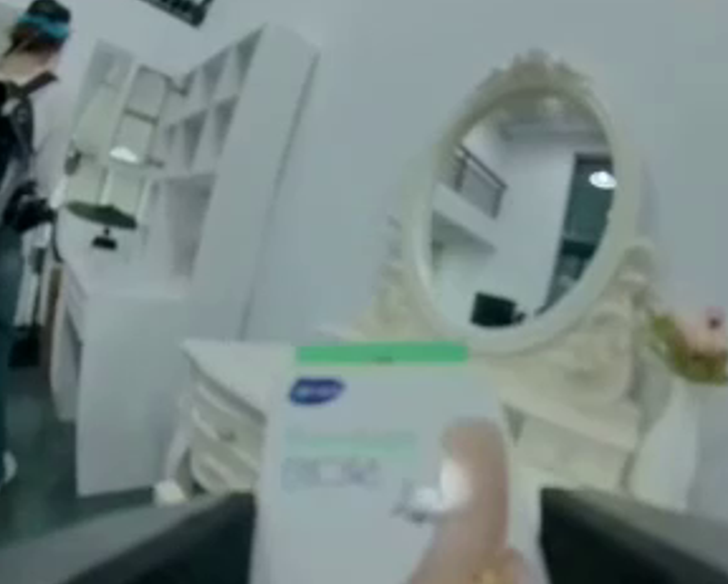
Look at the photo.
Q: Report the depth value at pixel (190, 61).
(A) 2860mm
(B) 1526mm
(C) 5362mm
A: (A) 2860mm
Q: How big is the depth gap between pixel (180, 261) and pixel (559, 438)?
(A) 1265mm
(B) 605mm
A: (A) 1265mm
Q: I need to know: is pixel (274, 79) nearer the camera than pixel (688, 264) is?
(A) No
(B) Yes
A: (A) No
Q: the depth at pixel (190, 357)?
(A) 1685mm
(B) 787mm
(C) 368mm
(D) 172mm
A: (B) 787mm
